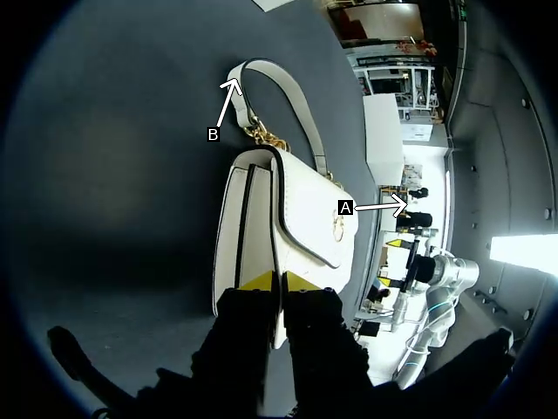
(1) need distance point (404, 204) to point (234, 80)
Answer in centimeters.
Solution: 569.8cm
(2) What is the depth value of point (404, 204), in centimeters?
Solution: 445.6cm
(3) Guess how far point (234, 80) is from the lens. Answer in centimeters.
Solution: 11.6cm
